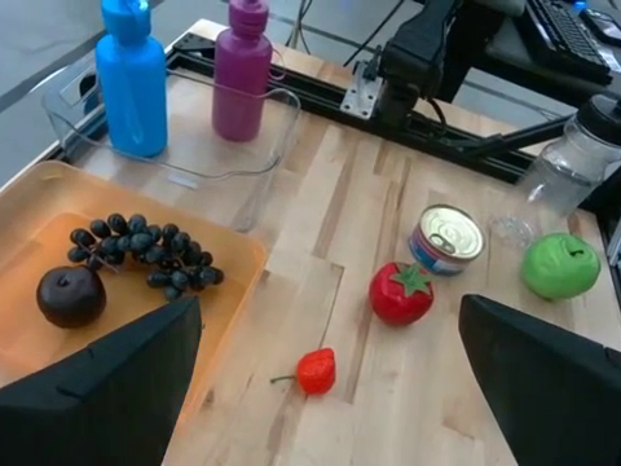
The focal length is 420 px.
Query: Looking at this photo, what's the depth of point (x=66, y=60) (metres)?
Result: The depth is 2.070 metres.
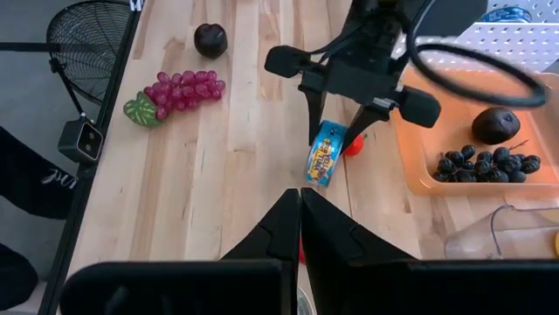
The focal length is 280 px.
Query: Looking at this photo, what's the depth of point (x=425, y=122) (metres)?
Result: The depth is 0.286 metres.
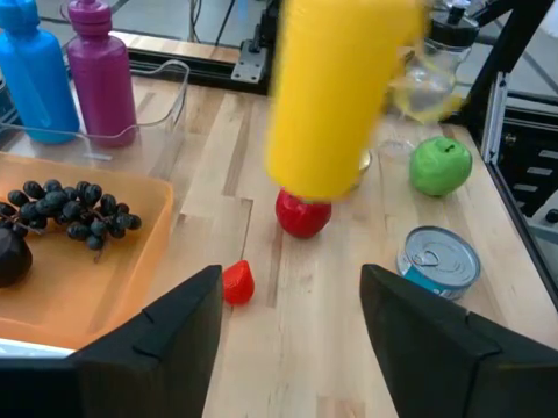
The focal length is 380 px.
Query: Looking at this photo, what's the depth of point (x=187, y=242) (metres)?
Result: The depth is 0.435 metres.
